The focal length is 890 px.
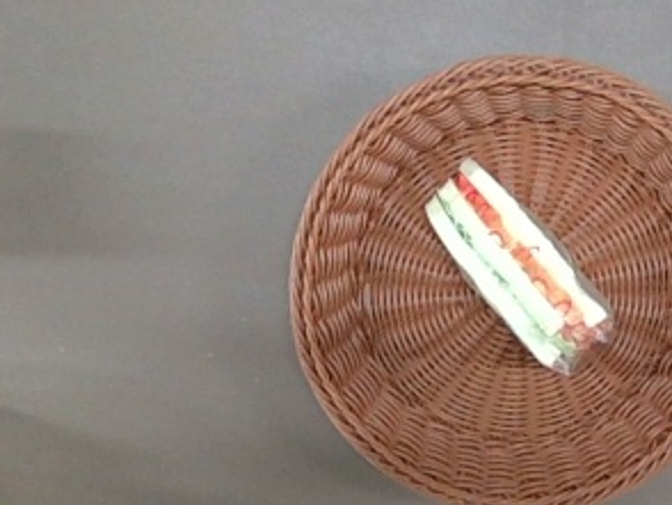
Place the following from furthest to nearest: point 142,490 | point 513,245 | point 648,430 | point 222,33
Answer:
point 142,490
point 222,33
point 648,430
point 513,245

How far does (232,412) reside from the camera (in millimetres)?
643

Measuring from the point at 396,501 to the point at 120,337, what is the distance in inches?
8.94

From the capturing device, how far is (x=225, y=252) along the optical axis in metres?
0.632

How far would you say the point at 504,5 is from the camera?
586 mm

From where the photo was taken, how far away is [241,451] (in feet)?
2.116

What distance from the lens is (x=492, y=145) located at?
58.0 cm

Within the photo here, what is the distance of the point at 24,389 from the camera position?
665 millimetres

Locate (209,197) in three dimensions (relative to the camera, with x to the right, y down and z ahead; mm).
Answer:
(-83, -36, 630)

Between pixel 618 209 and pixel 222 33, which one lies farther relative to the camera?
pixel 222 33

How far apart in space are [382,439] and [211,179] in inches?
8.32

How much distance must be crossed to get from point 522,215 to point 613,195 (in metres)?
0.091

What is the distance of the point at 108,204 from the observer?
0.642 metres

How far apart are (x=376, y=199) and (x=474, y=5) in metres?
0.143

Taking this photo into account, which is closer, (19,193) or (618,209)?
(618,209)

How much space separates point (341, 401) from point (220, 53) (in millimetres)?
244

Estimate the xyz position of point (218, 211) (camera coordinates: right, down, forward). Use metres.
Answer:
(-0.077, -0.027, 0.630)

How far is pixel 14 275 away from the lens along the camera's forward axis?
65.8cm

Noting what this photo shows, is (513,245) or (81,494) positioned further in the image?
(81,494)

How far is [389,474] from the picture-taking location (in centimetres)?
57.5

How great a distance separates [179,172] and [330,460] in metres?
0.225

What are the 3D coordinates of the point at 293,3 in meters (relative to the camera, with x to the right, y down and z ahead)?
(-0.025, -0.162, 0.608)

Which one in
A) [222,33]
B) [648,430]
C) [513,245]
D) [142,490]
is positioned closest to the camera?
[513,245]
